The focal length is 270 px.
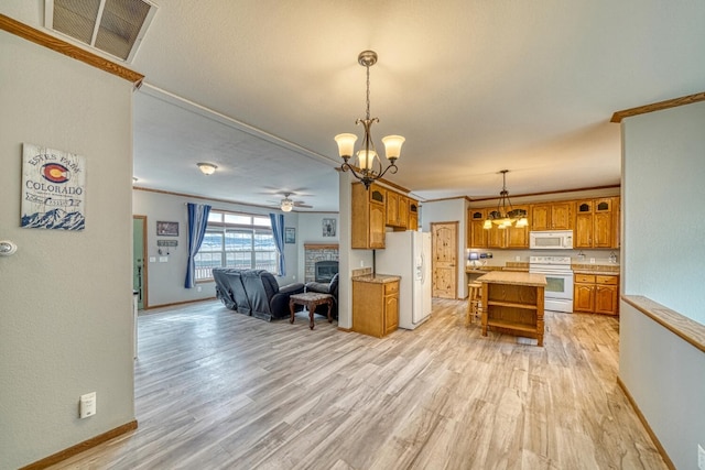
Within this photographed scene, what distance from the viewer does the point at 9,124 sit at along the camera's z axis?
1583 mm

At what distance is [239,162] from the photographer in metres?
4.19

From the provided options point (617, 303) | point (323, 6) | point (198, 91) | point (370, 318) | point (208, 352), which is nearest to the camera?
point (323, 6)

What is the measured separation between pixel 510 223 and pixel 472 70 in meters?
3.84

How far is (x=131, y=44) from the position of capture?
5.78 ft

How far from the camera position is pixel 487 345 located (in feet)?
13.0

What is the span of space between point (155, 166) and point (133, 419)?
377cm

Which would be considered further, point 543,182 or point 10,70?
point 543,182

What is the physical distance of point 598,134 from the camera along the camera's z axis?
315 cm

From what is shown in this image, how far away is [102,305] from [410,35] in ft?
9.00

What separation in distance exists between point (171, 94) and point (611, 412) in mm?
4660

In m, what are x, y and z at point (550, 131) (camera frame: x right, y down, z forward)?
(2.24, -1.17, 3.07)

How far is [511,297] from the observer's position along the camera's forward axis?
446 cm

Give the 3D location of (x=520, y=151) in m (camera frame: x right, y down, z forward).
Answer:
(2.29, -1.14, 3.71)

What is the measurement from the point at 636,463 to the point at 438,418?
1237mm

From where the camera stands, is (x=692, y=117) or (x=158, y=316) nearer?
(x=692, y=117)

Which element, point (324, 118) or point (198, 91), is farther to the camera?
point (324, 118)

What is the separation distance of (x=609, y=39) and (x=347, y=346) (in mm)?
3933

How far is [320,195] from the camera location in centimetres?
686

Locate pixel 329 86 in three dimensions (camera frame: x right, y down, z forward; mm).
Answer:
(-183, -1202, 2197)

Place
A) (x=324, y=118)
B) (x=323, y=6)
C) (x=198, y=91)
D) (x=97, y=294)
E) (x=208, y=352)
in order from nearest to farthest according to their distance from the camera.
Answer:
(x=323, y=6)
(x=97, y=294)
(x=198, y=91)
(x=324, y=118)
(x=208, y=352)

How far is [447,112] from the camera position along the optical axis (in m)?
2.64

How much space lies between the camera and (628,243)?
8.46 feet
